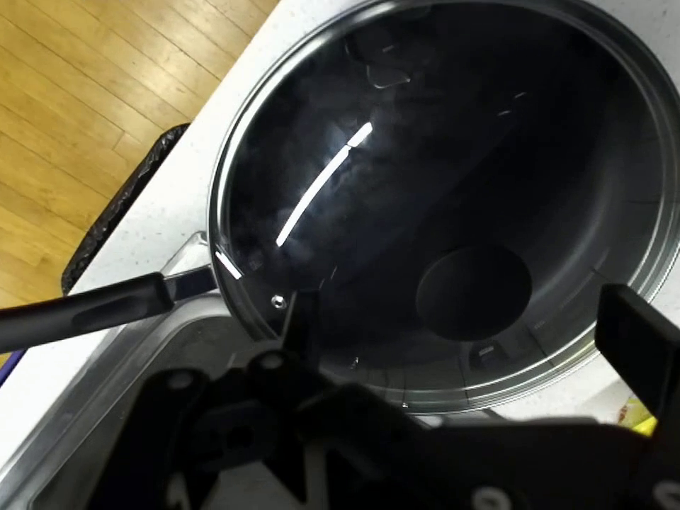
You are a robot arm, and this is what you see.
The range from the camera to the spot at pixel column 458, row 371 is 38.6 cm.
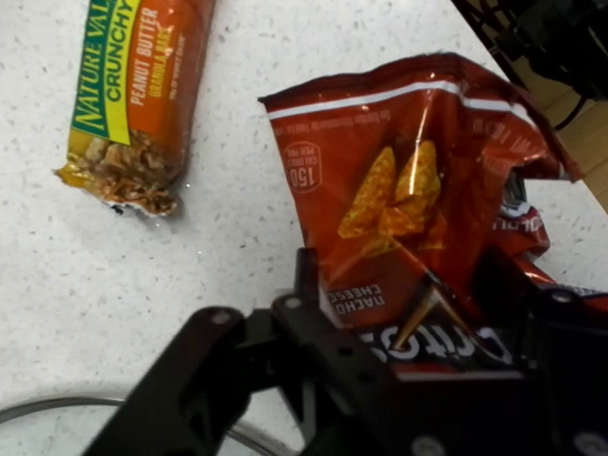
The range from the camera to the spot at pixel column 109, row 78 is 17.4 cm.
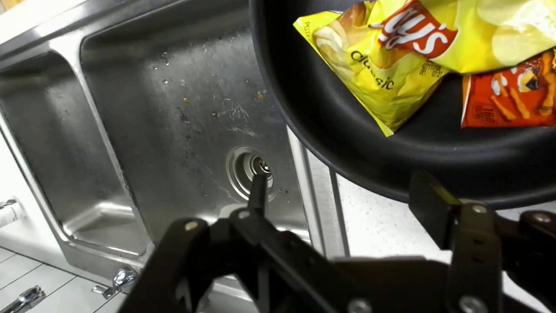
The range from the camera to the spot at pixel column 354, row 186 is 33.4 cm.
